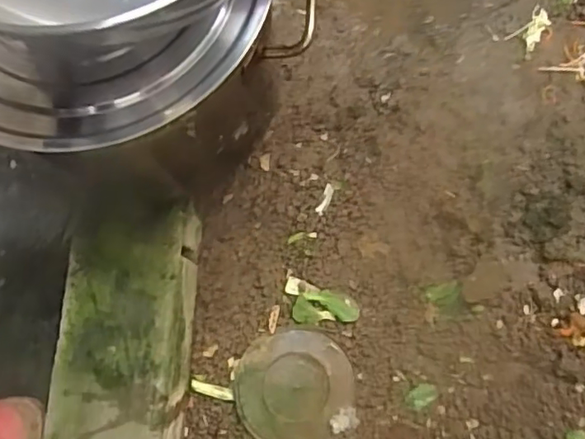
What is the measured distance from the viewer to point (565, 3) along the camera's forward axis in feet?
2.779

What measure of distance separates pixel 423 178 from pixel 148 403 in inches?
17.49

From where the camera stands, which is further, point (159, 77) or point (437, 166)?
point (437, 166)

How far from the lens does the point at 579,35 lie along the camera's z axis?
834mm

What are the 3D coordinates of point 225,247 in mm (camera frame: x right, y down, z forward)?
(-86, 37, 752)

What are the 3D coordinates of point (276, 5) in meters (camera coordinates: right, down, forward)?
(-0.023, -0.313, 0.846)

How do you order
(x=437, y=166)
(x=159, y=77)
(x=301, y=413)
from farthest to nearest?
(x=437, y=166)
(x=301, y=413)
(x=159, y=77)

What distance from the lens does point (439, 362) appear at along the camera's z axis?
2.387 feet

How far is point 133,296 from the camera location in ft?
2.128

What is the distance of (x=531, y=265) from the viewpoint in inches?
29.19

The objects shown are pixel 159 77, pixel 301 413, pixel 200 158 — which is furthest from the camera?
pixel 301 413

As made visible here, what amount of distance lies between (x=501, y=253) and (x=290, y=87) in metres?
0.366

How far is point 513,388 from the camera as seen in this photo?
0.711 metres

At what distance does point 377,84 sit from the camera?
0.815 m

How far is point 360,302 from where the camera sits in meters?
0.758

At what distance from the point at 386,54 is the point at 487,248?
31.6cm

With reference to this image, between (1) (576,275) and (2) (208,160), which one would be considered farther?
(1) (576,275)

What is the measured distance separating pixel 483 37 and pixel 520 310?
0.397m

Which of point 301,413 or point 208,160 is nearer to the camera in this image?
point 208,160

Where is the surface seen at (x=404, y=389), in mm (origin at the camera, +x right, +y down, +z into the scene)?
(141, 214, 723)

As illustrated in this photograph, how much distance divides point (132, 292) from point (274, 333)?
186mm

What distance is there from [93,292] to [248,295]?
0.619ft

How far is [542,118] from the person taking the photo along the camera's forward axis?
0.798m
